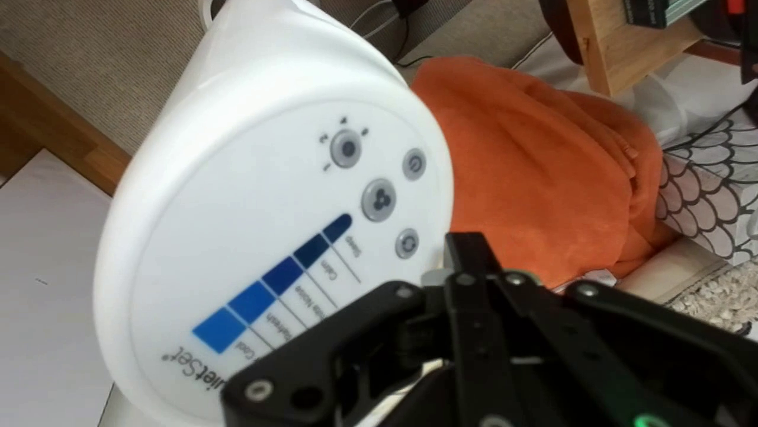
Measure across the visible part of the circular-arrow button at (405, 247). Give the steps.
Physical span ≈ 1.2 cm
Endpoints: (403, 258), (410, 228)
Apparent span = √((410 - 403)² + (258 - 228)²) = 31 px
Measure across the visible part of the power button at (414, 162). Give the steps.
Physical span ≈ 1.2 cm
Endpoints: (414, 148), (414, 180)
Apparent span = 180 - 148 = 32 px
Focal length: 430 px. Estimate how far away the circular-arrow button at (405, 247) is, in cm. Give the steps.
Distance = focal length × physical span / apparent span = 430 × 1.2 / 31 = 16.6 cm
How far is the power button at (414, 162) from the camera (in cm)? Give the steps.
Distance = focal length × physical span / apparent span = 430 × 1.2 / 32 = 16.1 cm
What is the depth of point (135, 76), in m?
0.958
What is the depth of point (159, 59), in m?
0.953
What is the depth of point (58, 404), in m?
0.707
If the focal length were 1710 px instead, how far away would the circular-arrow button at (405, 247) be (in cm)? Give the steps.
Distance = focal length × physical span / apparent span = 1710 × 1.2 / 31 = 66.2 cm
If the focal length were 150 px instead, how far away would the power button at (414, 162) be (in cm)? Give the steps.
Distance = focal length × physical span / apparent span = 150 × 1.2 / 32 = 5.6 cm
